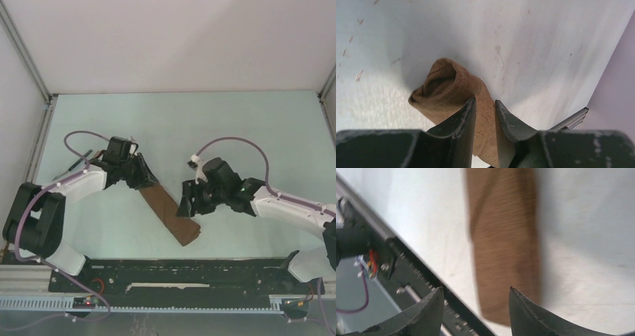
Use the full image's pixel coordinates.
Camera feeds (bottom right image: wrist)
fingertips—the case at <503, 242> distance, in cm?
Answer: 7.7 centimetres
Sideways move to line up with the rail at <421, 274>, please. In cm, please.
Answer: left by 9.6 centimetres
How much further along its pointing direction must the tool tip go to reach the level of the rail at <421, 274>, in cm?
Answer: 12.4 centimetres
